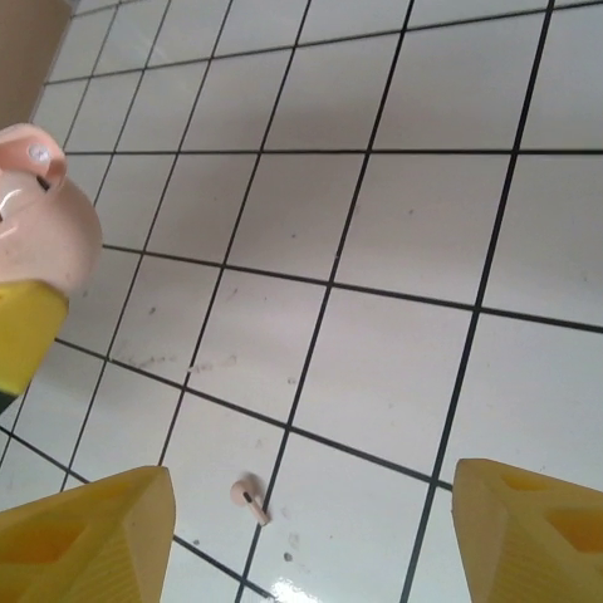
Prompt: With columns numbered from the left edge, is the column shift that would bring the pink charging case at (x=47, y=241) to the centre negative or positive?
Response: Positive

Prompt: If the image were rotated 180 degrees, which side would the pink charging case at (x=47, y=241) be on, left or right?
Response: Right

